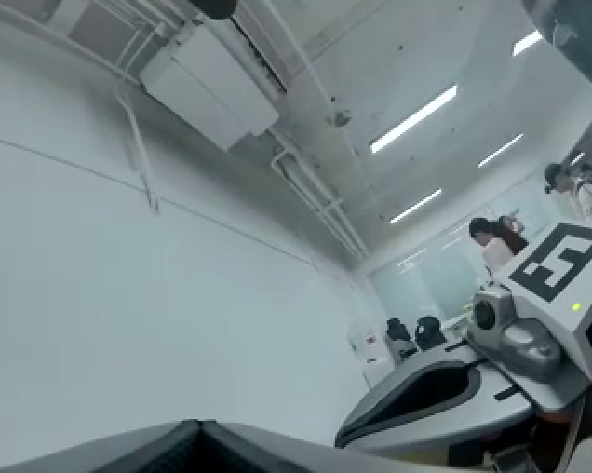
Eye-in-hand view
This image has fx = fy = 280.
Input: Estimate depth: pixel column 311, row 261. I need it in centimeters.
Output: 360.2 centimeters.
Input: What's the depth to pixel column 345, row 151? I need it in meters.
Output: 4.518 meters.
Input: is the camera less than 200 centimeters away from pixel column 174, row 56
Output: Yes.
